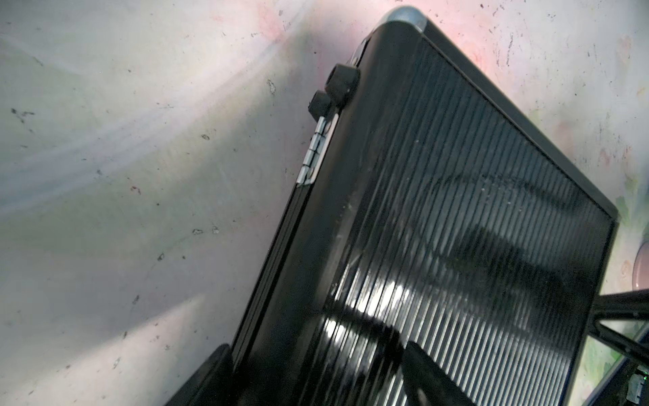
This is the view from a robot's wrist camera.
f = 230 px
Tell me which way, left or right, the TCP should go for the black case seen at column 372, row 298.
right
